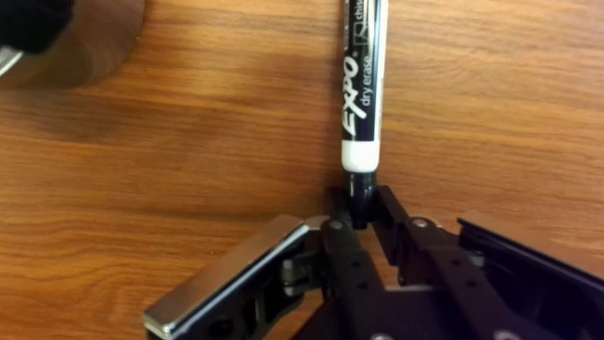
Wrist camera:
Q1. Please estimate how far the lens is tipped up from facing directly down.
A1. 14 degrees

